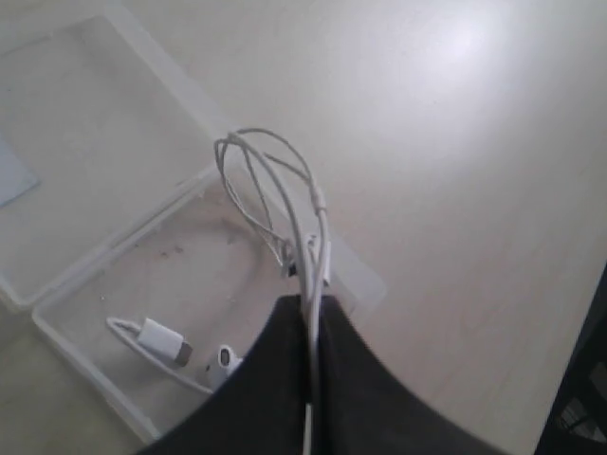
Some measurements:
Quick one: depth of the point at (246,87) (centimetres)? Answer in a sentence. In camera coordinates, the point at (246,87) has a depth of 24.3 cm.
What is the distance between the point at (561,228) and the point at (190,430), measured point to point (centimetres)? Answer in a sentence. A straight line from the point at (561,228) to the point at (190,430) would be 32.1 cm long.
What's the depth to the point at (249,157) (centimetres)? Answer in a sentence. The point at (249,157) sits 22.0 cm from the camera.
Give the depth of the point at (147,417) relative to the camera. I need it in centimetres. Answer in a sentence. The distance between the lens and the point at (147,417) is 16.8 cm.
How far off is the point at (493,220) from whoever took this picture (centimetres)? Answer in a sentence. The distance between the lens and the point at (493,220) is 29.3 cm.
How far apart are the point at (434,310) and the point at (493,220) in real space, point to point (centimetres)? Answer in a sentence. In the real scene, the point at (434,310) and the point at (493,220) are separated by 8.3 cm, point to point.
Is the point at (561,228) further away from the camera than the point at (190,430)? Yes
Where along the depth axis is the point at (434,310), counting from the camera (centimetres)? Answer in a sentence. The range from the camera to the point at (434,310) is 24.5 cm.
